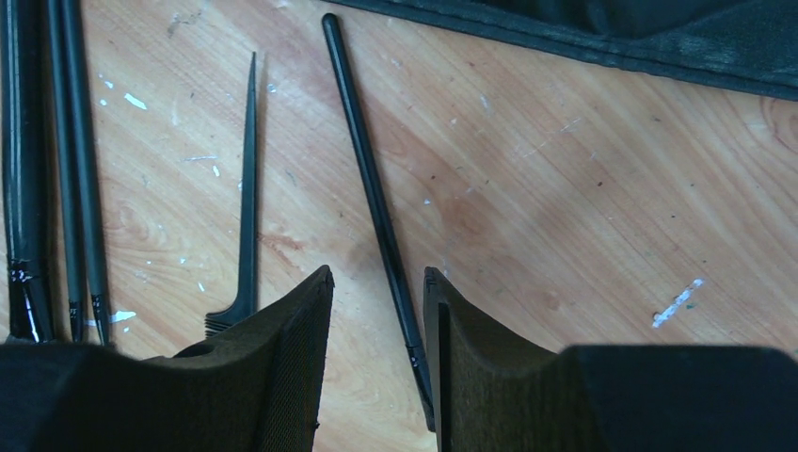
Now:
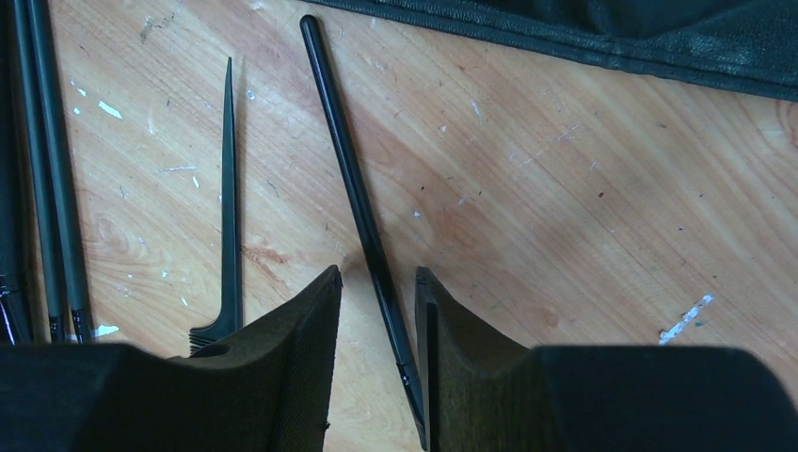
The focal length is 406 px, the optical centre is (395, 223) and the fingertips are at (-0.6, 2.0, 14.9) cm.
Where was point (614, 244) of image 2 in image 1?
[612, 230]
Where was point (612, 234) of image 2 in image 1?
[609, 221]
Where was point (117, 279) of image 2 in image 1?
[136, 265]
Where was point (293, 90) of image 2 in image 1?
[312, 84]
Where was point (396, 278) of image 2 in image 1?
[406, 264]
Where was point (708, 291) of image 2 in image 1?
[698, 275]
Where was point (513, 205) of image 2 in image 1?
[518, 194]
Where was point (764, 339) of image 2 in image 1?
[750, 320]
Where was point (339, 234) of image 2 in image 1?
[353, 221]
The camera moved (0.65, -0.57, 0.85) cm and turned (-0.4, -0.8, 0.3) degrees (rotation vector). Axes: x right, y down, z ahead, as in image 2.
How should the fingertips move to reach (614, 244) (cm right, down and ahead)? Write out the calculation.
Same point in image 1: (612, 230)
Lens distortion: small
Without the rotation = (612, 230) rotated by (0.4, 0.8, -0.3) degrees = (619, 226)
Parallax in y = 226 - 244 = -18 px
Pixels from centre = 226 - 223 = 3 px
Depth = (focal length * move down - pixels from centre * move ahead) / parallax = (406 * (-0.57) - 3 * 0.85) / (-18) = (-231.42 - 2.55) / (-18) = -233.97 / (-18) = 13.0 cm
Right of the camera = (x - centre x) * depth / focal length = (614 - 395) * 13.0 / 406 = 7.0 cm
Down from the camera = (y - centre y) * depth / focal length = (244 - 223) * 13.0 / 406 = 0.7 cm
Offset = (right, down, depth) - fingertips = (7.0, 0.7, 13.0) - (-0.6, 2.0, 14.9) = (7.6, -1.3, -1.9) cm
Is that point where the fingertips would close? no
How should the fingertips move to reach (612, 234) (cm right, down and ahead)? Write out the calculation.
Same point in image 1: (609, 221)
Lens distortion: small
Without the rotation = (609, 221) rotated by (0.4, 0.8, -0.3) degrees = (616, 217)
Parallax in y = 217 - 234 = -17 px
Pixels from centre = 217 - 223 = -6 px
Depth = (focal length * move down - pixels from centre * move ahead) / parallax = (406 * (-0.57) - (-6) * 0.85) / (-17) = (-231.42 - (-5.1)) / (-17) = -226.32 / (-17) = 13.3 cm
Right of the camera = (x - centre x) * depth / focal length = (612 - 395) * 13.3 / 406 = 7.1 cm
Down from the camera = (y - centre y) * depth / focal length = (234 - 223) * 13.3 / 406 = 0.4 cm
Offset = (right, down, depth) - fingertips = (7.1, 0.4, 13.3) - (-0.6, 2.0, 14.9) = (7.7, -1.6, -1.6) cm
Is that point where the fingertips would close? no
